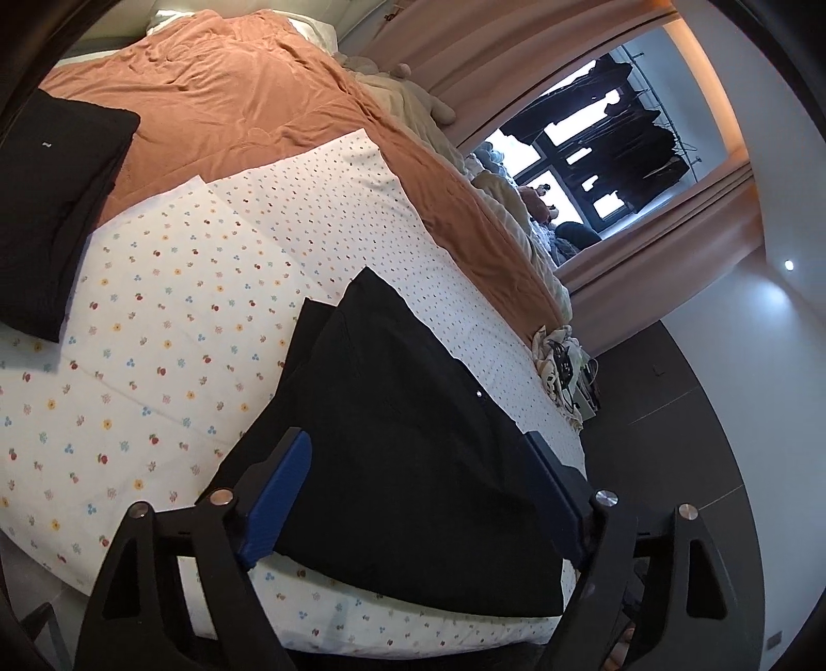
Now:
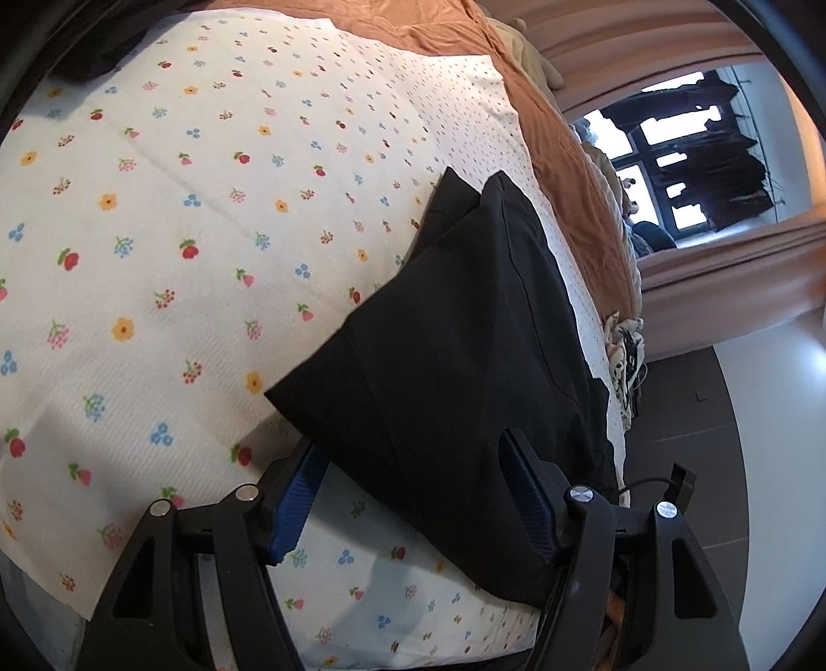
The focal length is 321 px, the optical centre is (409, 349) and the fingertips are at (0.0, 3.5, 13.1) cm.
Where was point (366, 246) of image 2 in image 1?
[246, 399]
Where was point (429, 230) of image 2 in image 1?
[289, 366]
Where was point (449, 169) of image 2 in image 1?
[307, 299]
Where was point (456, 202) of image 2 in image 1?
[311, 329]
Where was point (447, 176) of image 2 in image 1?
[305, 307]
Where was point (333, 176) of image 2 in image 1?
[216, 358]
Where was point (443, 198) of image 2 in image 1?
[301, 329]
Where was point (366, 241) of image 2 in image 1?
[246, 395]
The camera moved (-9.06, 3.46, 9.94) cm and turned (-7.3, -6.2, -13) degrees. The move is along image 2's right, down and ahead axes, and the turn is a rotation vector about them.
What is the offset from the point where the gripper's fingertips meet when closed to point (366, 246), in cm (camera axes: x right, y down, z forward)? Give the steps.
Same point in image 1: (246, 399)
Lens distortion: too large to triangulate
Depth by eye ~ 15.8 cm
Right of the camera ~ -2.2 cm
Down from the camera ~ -5.3 cm
Offset = (right, down, depth) - fingertips = (-2.2, -5.3, 15.8) - (0.0, 3.5, 13.1) = (-2.2, -8.8, 2.7) cm
Between the fingers? no
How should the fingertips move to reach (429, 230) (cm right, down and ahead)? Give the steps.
Same point in image 1: (289, 366)
Lens distortion: too large to triangulate
Depth by eye ~ 19.9 cm
Right of the camera ~ 1.3 cm
Down from the camera ~ -7.7 cm
Offset = (right, down, depth) - fingertips = (1.3, -7.7, 19.9) - (0.0, 3.5, 13.1) = (1.3, -11.2, 6.8) cm
Between the fingers? no
